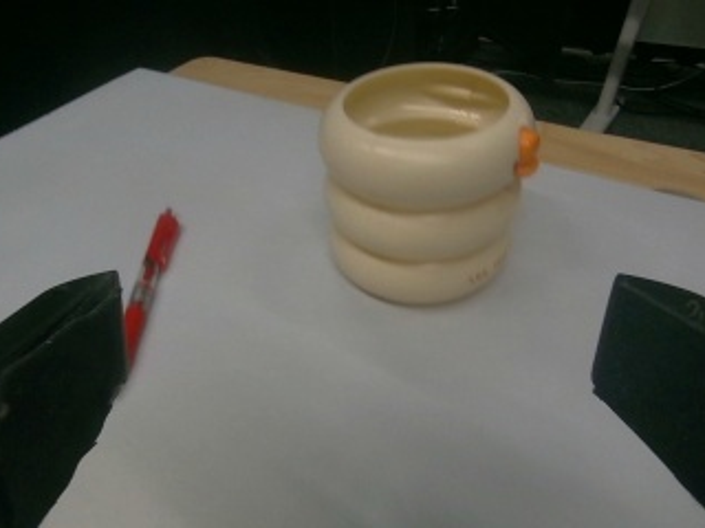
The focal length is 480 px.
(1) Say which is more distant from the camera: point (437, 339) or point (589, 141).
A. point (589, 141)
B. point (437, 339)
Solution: A.
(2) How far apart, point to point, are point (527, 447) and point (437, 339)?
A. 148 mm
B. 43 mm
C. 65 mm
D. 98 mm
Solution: C.
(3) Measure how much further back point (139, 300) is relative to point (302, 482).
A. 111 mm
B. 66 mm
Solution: B.
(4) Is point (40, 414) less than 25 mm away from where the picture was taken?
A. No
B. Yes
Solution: A.
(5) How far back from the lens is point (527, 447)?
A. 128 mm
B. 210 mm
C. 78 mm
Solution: B.
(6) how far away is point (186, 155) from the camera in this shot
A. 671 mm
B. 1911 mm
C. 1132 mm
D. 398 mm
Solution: D.
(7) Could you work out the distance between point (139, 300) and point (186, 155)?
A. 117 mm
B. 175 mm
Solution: B.
